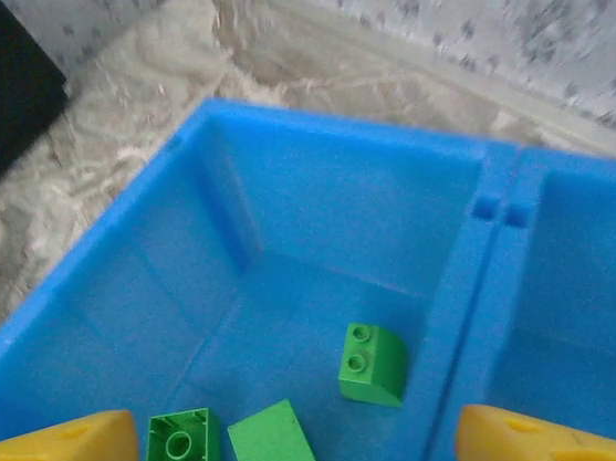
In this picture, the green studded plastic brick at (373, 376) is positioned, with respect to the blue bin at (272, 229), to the right.
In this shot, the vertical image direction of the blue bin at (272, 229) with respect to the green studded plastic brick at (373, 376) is up.
